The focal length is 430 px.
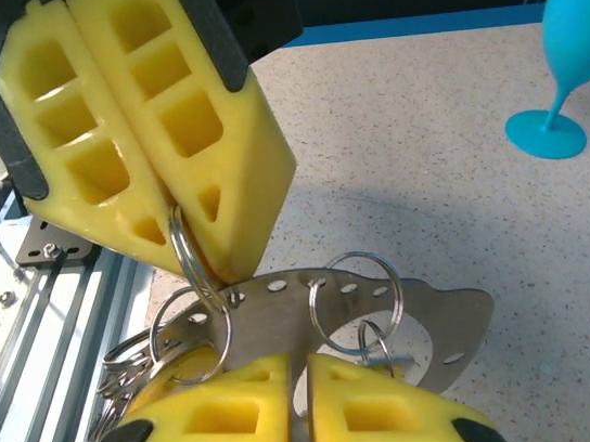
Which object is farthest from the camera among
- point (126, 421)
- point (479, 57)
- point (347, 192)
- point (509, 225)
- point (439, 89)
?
point (479, 57)

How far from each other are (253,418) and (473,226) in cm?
32.8

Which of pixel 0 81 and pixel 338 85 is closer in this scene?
pixel 0 81

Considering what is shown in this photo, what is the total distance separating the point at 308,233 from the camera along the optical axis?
36.8 cm

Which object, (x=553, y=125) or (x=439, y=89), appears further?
(x=439, y=89)

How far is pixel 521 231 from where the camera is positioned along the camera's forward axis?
35.1cm

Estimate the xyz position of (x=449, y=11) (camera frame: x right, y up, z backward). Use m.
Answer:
(0.229, 0.312, -0.624)

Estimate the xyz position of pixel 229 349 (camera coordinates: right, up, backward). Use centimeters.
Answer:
(-1.4, -2.8, -9.3)

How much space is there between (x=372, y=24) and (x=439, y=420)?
642mm

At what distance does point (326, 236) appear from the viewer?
1.193ft

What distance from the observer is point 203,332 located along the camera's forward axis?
0.09m

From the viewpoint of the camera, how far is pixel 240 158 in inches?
3.13

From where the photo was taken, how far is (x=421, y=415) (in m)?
0.06

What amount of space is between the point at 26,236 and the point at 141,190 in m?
0.37

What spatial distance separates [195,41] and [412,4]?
2.079 feet

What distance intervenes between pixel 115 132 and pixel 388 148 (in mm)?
375

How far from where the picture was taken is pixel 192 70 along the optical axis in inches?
3.17

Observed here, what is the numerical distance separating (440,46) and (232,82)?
0.55 meters

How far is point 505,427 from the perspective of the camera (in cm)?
25.9

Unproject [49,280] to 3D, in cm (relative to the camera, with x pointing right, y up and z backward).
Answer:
(-20.9, -5.0, -35.7)

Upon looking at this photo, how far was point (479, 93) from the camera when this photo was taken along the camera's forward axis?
0.47 metres

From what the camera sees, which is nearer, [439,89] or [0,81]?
[0,81]

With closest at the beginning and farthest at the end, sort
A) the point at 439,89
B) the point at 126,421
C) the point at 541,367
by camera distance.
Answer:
the point at 126,421 < the point at 541,367 < the point at 439,89
